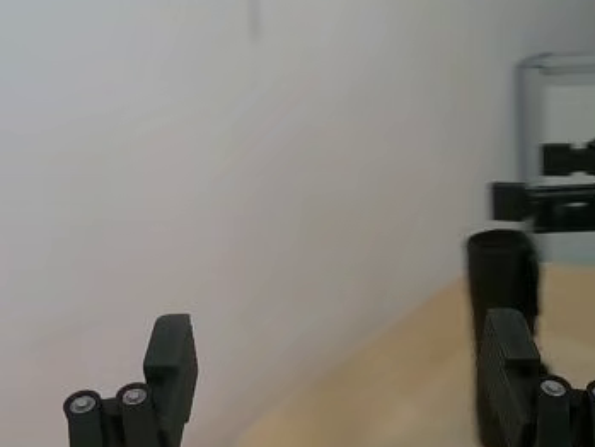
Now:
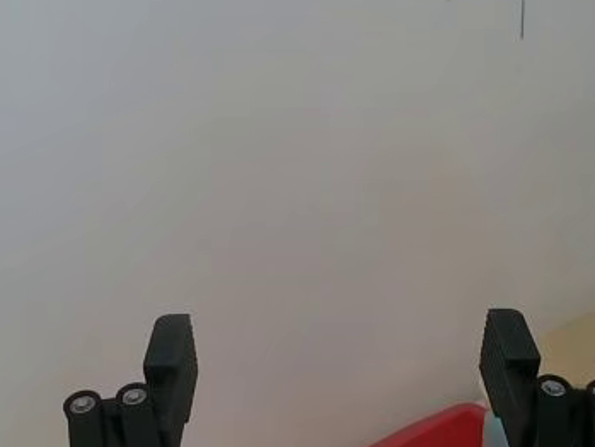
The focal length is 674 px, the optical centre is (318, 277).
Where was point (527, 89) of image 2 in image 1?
[267, 98]
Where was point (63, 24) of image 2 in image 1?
out of view
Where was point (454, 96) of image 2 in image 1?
[180, 105]
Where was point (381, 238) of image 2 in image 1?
[96, 286]
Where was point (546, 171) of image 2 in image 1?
[295, 191]
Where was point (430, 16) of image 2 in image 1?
[141, 3]
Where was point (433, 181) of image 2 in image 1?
[161, 210]
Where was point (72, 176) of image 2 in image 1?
out of view
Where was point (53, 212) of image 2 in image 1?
out of view
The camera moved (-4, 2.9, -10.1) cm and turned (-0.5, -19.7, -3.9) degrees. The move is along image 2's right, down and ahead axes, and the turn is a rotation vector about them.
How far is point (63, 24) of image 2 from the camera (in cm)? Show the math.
Same point in image 1: out of view, so can't triangulate
Estimated depth ≈ 37.9 cm
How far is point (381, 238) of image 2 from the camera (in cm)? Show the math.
Same point in image 1: (96, 286)
Lens distortion: small
With the camera's turn undone = (96, 286) rotated by (0.5, 19.7, 3.9) degrees = (335, 273)
Parallax in x = 335 − 381 = -46 px
Pixels from centre = 335 − 318 = 17 px
Depth = (focal length × move right − pixels from centre × move ahead) ÷ parallax = (674 × (-4) − 17 × (-10.1)) ÷ (-46) = (-2696 − (-171.7)) ÷ (-46) = -2524.3 ÷ (-46) = 54.9 cm
